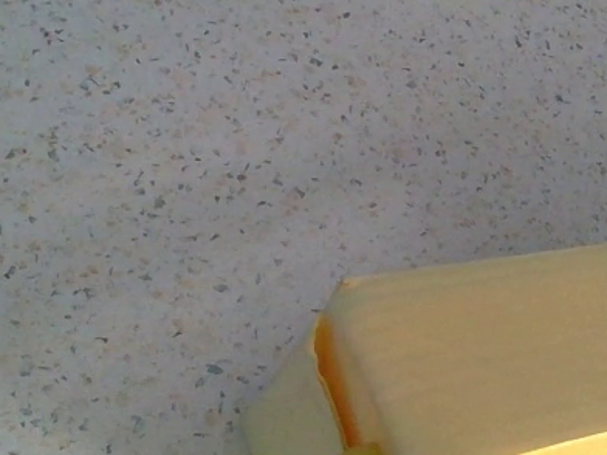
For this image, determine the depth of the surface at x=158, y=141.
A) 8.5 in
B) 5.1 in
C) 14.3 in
A

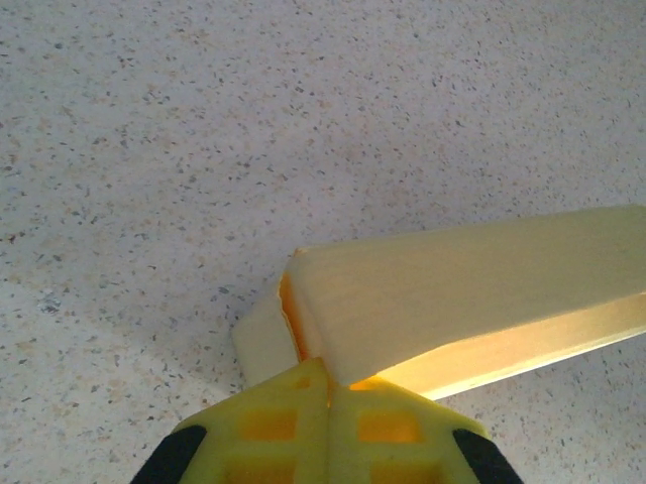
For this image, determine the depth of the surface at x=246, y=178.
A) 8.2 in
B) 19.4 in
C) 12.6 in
A

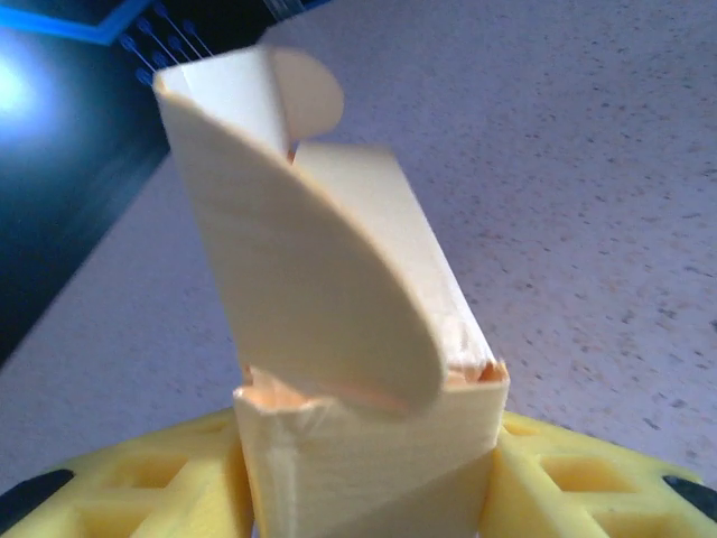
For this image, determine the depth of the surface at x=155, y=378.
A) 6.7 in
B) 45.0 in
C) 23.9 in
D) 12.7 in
D

